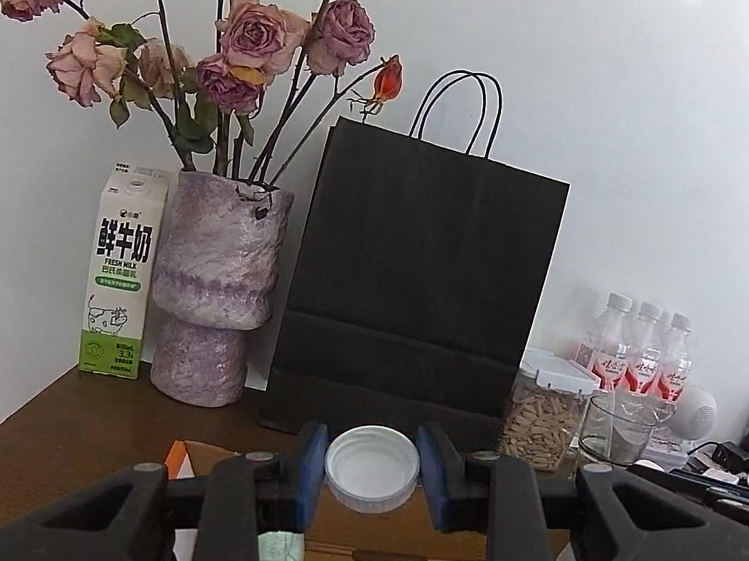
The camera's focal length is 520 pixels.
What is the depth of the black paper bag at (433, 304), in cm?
53.3
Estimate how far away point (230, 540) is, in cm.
6.8
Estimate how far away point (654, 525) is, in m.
0.08
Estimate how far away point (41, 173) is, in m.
0.56
